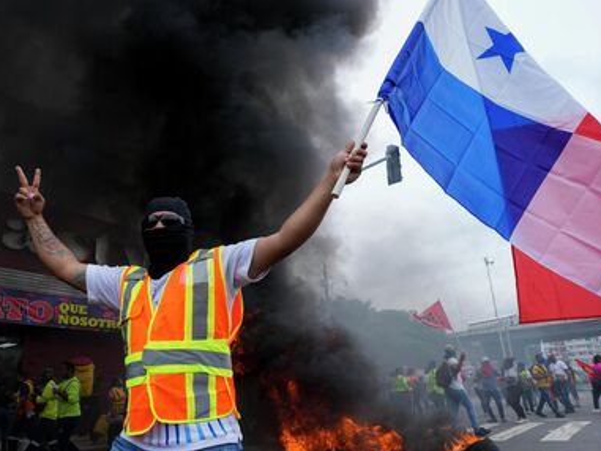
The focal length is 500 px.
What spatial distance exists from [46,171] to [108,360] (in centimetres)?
543

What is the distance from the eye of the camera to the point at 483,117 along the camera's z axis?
3.52 metres

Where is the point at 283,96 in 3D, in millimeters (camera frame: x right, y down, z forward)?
(-351, -2352, 9215)

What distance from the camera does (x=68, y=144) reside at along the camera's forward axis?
29.9 feet

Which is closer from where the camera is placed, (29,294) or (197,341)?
(197,341)

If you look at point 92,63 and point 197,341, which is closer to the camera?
point 197,341

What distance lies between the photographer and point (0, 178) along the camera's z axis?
1033 cm

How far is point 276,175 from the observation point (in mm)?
8627

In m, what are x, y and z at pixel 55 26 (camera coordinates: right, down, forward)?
(-4.16, -3.40, 8.10)

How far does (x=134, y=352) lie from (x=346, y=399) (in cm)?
369

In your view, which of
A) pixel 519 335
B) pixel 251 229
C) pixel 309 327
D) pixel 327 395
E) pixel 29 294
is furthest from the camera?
pixel 519 335

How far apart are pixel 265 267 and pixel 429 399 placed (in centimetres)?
1465

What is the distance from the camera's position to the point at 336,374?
206 inches

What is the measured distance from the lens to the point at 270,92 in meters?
8.95

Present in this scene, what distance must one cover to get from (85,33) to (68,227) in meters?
5.02

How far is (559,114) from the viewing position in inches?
130

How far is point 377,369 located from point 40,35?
764 centimetres

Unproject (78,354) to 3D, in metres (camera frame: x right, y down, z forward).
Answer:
(-5.53, 3.19, 11.68)

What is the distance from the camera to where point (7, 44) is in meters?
8.08

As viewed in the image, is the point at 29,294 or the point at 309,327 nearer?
the point at 309,327

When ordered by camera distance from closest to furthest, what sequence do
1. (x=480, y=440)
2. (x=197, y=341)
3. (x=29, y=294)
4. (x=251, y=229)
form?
(x=197, y=341) → (x=480, y=440) → (x=251, y=229) → (x=29, y=294)

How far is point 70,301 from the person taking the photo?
11442 millimetres

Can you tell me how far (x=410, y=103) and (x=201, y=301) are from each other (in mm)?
2652
